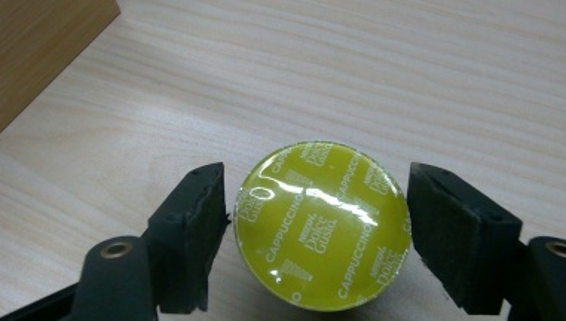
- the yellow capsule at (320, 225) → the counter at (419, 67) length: 13.2 cm
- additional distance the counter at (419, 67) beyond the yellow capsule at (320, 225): 9.4 cm
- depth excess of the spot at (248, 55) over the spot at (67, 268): 5.7 cm
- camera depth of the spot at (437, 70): 17.4 cm
